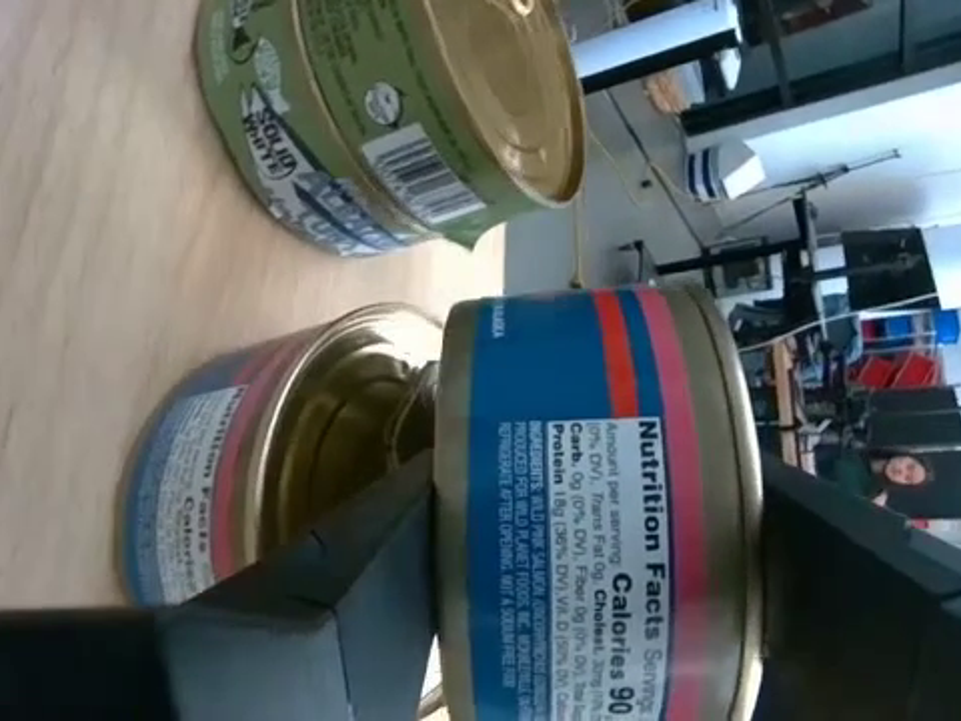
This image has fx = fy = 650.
On the wrist cam picture, the green-labelled tin at column 393, row 111 is away from where the fingers aim, vertically, by 57 millimetres up.
The blue-and-red labelled tin at column 597, row 511 is at a depth of 85 millimetres.
Centering the tool tip on the green-labelled tin at column 393, row 111 calls for a sideways translation of 41 millimetres to the left.
The side offset from the fingertips to the blue-and-red labelled tin at column 597, row 511 works out to 2 millimetres to the left.
The green-labelled tin at column 393, row 111 has a depth from the camera of 138 millimetres.
